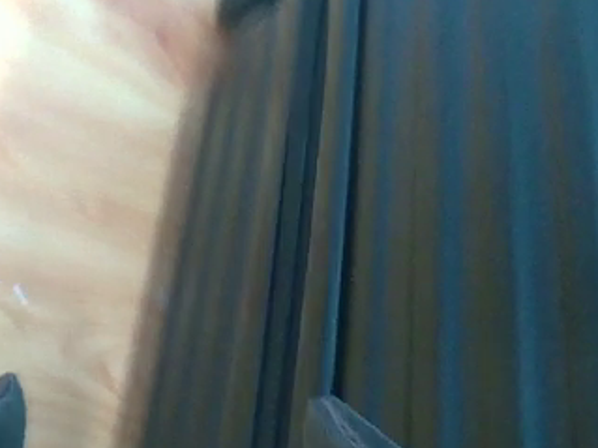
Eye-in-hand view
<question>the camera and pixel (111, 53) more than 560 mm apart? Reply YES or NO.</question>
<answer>NO.</answer>
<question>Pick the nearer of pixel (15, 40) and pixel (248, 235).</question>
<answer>Pixel (248, 235).</answer>
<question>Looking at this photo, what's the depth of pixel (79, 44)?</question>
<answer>About 362 mm.</answer>
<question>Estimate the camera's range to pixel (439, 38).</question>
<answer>About 257 mm.</answer>
